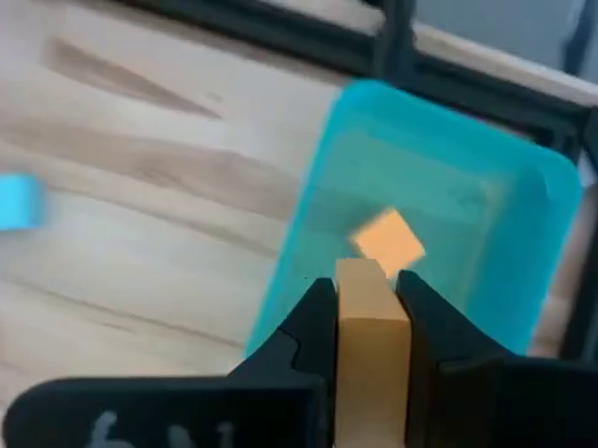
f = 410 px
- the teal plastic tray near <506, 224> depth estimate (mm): 243
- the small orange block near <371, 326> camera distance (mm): 76
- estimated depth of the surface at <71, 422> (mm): 37
